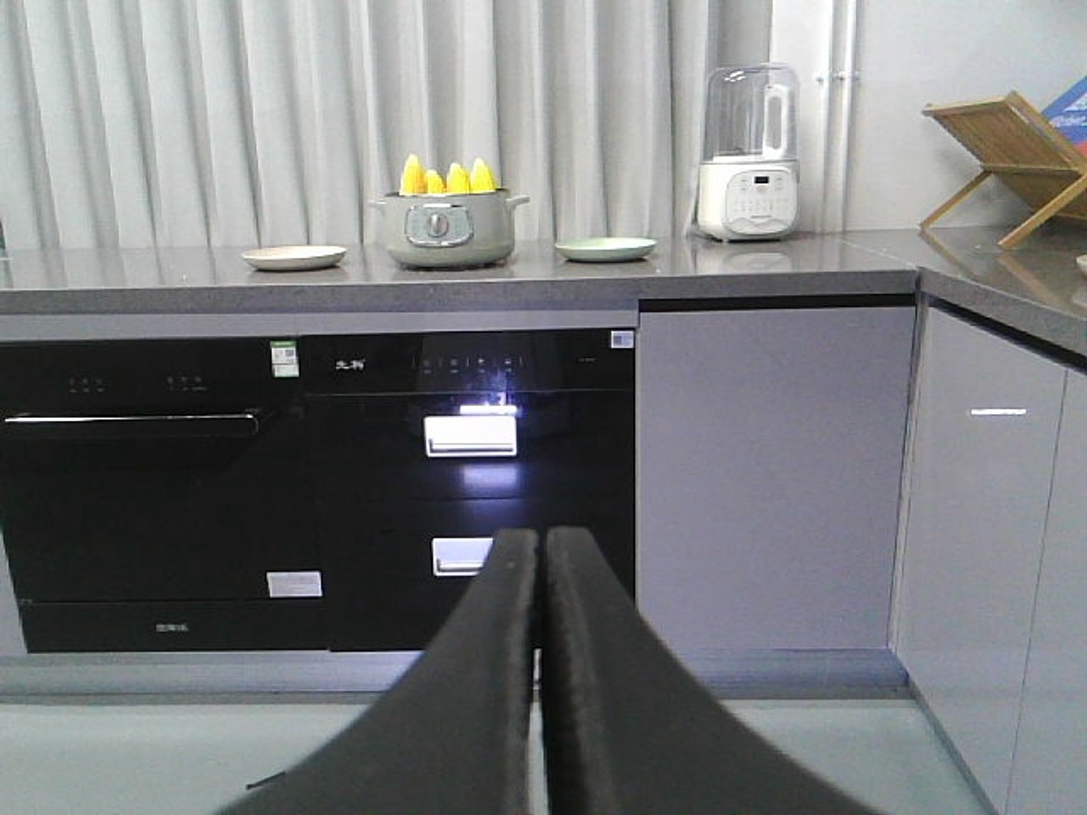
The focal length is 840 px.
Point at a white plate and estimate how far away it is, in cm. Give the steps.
Pixel: (274, 258)
Edges: (247, 260), (344, 255)
Apparent size = sqrt((344 - 247)**2 + (260 - 255)**2) = 97 px
Actual size ~ 17.5 cm
Depth = focal length * actual size / apparent size = 840 * 17.5 / 97 = 151.5 cm
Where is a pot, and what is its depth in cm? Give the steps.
Pixel: (459, 228)
Edges: (382, 232), (511, 226)
Apparent size = sqrt((511 - 382)**2 + (232 - 226)**2) = 129 px
Actual size ~ 23.9 cm
Depth = focal length * actual size / apparent size = 840 * 23.9 / 129 = 155.6 cm
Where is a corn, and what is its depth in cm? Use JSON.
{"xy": [481, 182], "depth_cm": 163.3}
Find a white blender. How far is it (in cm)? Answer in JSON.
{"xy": [749, 177], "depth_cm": 177.3}
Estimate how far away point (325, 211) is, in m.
2.027
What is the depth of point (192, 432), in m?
1.505
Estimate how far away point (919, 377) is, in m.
1.426
